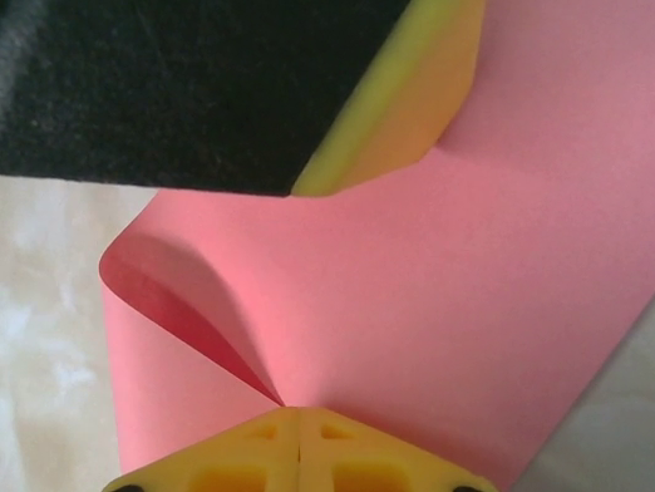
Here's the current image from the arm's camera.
Query: The spot at pixel (395, 132): less than 100 millimetres from camera?
a: Yes b: No
Result: a
Query: Camera-to-spot at pixel (33, 254) range?
a: 138 millimetres b: 197 millimetres
Result: a
Query: From this vantage point, how far off is the spot at pixel (630, 32)?
a: 174 millimetres b: 84 millimetres c: 41 millimetres d: 20 millimetres
Result: b
Query: Could you figure out which of the spot at pixel (536, 409) and the spot at pixel (75, 284) is farther away?
a: the spot at pixel (536, 409) b: the spot at pixel (75, 284)
Result: b
Query: Give the depth of the spot at pixel (94, 198) relative to the camera.
a: 510 millimetres b: 324 millimetres c: 131 millimetres d: 206 millimetres
Result: c
Query: Tell me how far into the scene the spot at pixel (315, 395) sits, measured from the camera.
a: 99 millimetres b: 69 millimetres
Result: a
